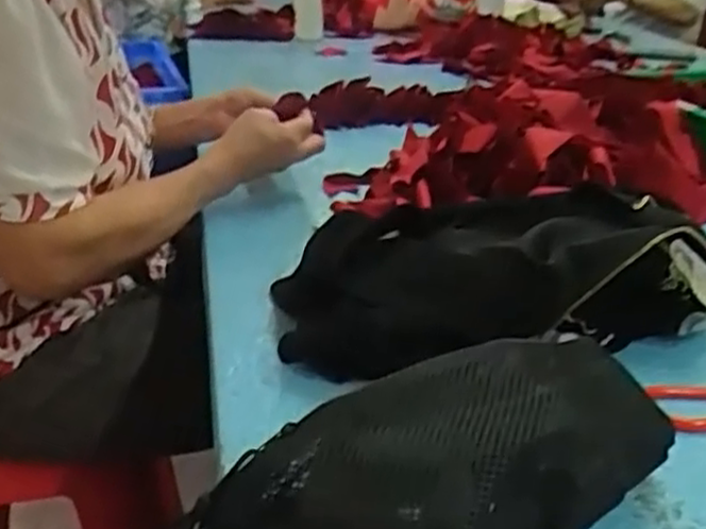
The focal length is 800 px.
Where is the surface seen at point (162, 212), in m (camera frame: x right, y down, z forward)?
(-0.178, -0.048, 0.753)

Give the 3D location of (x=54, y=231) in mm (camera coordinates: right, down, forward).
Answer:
(-255, -29, 694)

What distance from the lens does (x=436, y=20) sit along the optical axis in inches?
74.33

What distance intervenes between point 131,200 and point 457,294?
0.340 metres

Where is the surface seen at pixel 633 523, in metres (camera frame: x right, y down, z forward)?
(0.156, 0.144, 0.439)

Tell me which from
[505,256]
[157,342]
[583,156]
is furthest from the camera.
[157,342]

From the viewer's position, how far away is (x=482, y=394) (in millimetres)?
407

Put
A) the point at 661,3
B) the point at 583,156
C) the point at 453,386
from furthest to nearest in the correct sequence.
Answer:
the point at 661,3, the point at 583,156, the point at 453,386

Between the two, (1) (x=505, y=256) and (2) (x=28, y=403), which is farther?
(2) (x=28, y=403)

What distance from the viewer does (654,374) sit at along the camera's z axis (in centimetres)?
59.2

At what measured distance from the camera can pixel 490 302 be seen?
1.886ft

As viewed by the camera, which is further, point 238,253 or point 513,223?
point 238,253

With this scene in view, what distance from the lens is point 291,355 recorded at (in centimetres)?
57.7

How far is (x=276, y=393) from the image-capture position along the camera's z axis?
22.38 inches

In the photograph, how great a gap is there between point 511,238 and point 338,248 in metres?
0.147

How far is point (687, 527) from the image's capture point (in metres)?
0.438

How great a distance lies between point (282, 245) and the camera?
0.813 metres

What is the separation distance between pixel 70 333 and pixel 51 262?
13.4 centimetres

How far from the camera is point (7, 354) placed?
789 mm

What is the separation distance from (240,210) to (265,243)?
9.8cm

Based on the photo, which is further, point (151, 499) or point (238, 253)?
point (151, 499)

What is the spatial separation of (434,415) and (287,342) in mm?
199

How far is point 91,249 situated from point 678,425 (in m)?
0.499
